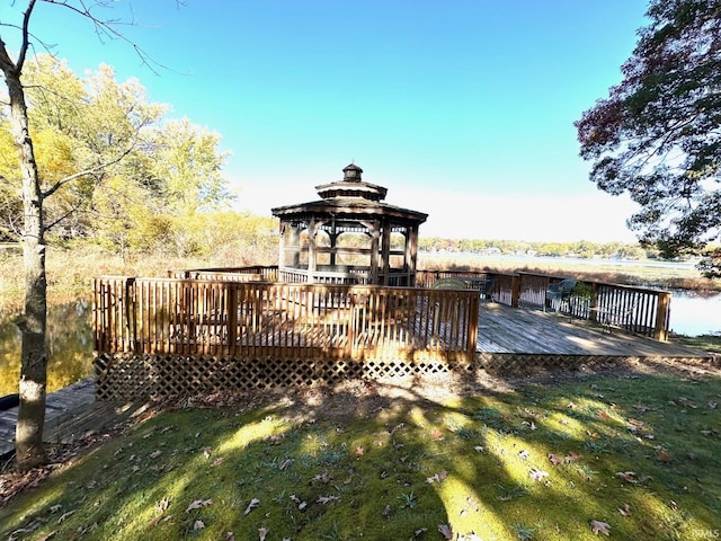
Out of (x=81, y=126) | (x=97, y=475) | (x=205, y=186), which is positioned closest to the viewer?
(x=97, y=475)

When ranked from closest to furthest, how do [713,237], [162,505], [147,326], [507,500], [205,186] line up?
[507,500] < [162,505] < [147,326] < [713,237] < [205,186]

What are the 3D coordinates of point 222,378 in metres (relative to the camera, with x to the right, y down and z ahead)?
(-2.11, 1.65, 4.87)

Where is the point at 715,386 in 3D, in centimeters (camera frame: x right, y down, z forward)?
(493, 160, 441)

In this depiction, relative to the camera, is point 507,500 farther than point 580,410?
No

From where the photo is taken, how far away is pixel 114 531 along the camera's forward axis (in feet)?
7.98

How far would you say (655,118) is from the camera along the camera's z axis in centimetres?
745

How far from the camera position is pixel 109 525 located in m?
2.49

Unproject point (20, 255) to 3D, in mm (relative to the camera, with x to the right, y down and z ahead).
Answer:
(-16700, -748, 15625)

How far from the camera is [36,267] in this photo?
3336 millimetres

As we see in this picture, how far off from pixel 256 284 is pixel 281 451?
2353 mm

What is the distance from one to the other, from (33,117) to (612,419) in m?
30.5

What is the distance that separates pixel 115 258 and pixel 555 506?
71.7 ft

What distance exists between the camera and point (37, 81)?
67.9ft

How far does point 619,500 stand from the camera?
2178mm

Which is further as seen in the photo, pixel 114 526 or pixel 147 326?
pixel 147 326

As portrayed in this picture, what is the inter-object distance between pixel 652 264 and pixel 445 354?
8049 centimetres

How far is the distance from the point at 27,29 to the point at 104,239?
63.2 feet

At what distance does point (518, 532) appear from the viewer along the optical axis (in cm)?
195

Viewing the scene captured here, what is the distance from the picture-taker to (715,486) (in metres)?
2.33

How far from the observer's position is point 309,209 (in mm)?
7137

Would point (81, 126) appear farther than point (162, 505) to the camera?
Yes

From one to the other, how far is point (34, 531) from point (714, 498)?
5.14 metres
